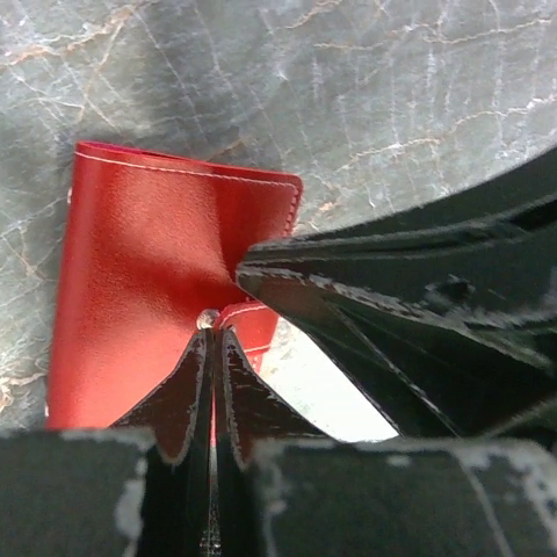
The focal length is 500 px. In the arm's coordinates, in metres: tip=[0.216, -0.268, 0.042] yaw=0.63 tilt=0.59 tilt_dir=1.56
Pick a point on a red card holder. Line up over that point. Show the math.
Red card holder: at (171, 214)
Going straight down, the gripper lands at: (194, 315)
Offset right in the picture ≈ -0.006 m
Offset up in the picture ≈ 0.034 m
Picture right, in the arm's axes = (cos(yaw), sin(yaw)) = (cos(0.63), sin(0.63)) = (0.808, 0.589)
Picture up, in the arm's axes = (-sin(yaw), cos(yaw)) = (-0.589, 0.808)
Move = offset right × picture right + offset up × picture up = -0.006 × (0.808, 0.589) + 0.034 × (-0.589, 0.808) = (-0.025, 0.024) m
Goal = tip + move = (0.216, -0.268) + (-0.025, 0.024) = (0.191, -0.244) m
Distance to move = √((-0.025)² + 0.024²) = 0.035 m
Lined up before the move (within 0.02 m)? 0.035 ≥ 0.02, so no
